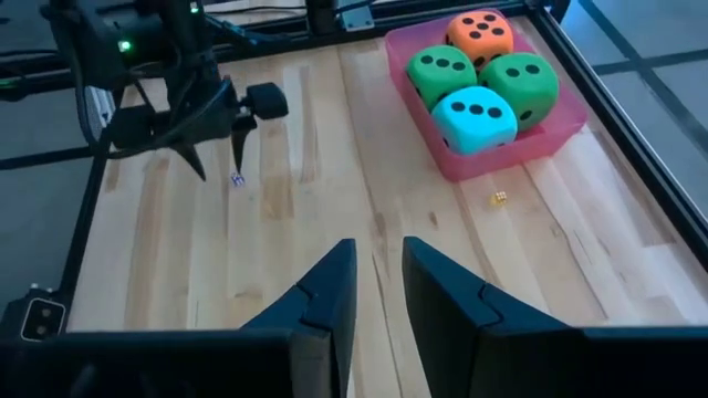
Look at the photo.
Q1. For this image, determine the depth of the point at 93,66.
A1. That's 0.309 m.

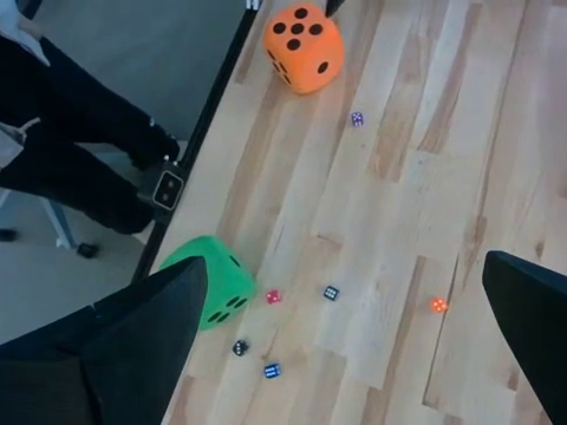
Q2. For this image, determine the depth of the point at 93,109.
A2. That's 1.010 m.

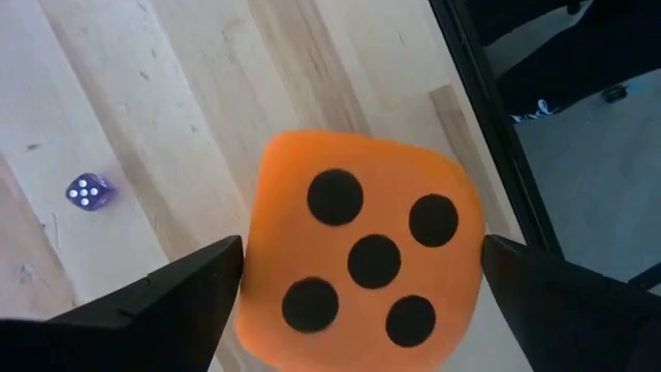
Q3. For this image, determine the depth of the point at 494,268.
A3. That's 0.099 m.

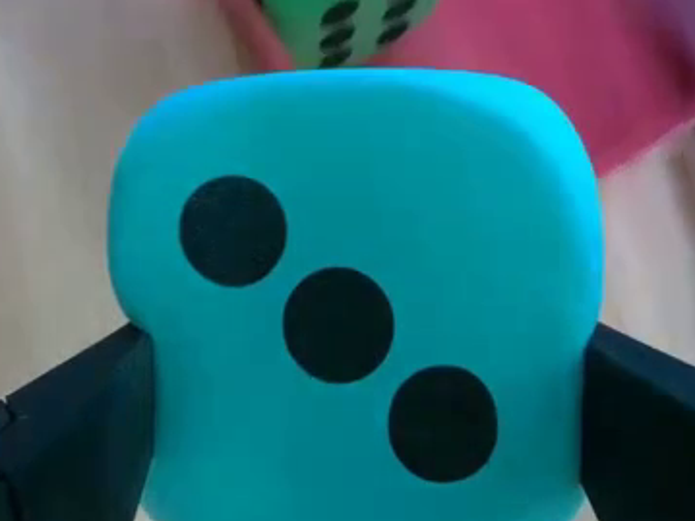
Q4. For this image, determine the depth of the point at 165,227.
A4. That's 0.094 m.

